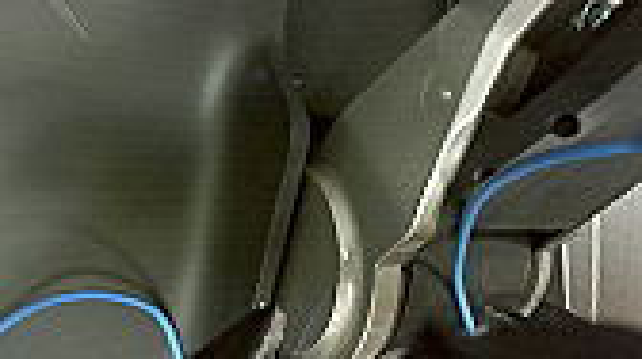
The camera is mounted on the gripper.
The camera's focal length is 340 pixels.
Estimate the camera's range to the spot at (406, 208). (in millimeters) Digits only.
139

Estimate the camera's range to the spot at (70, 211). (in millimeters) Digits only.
160

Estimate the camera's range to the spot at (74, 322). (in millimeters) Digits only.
165

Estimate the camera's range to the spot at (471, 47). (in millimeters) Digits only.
135

